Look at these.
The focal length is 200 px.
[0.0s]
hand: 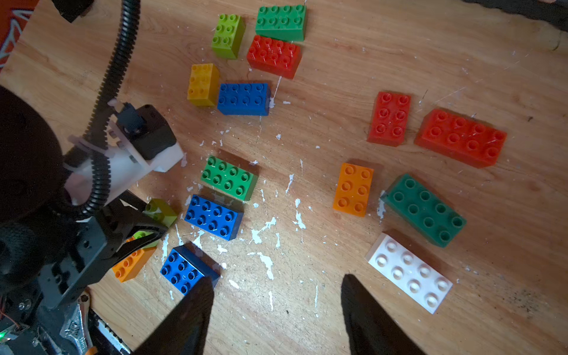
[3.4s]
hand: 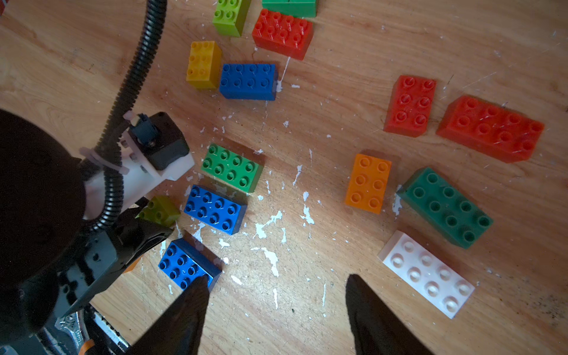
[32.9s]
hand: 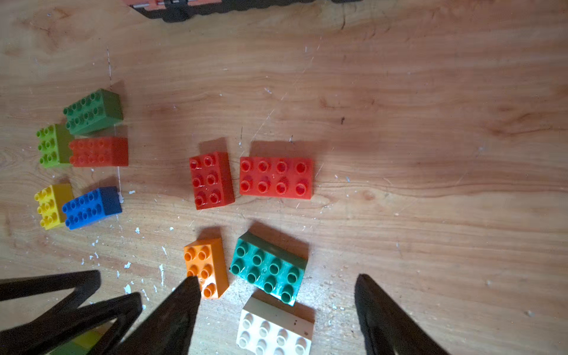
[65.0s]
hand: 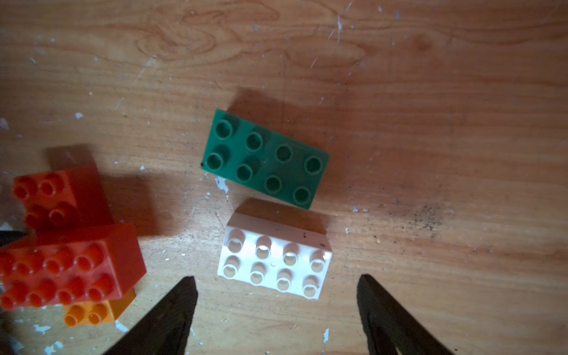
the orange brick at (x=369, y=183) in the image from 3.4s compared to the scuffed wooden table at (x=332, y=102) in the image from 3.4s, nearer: The orange brick.
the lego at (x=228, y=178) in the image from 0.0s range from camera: 0.239 m.
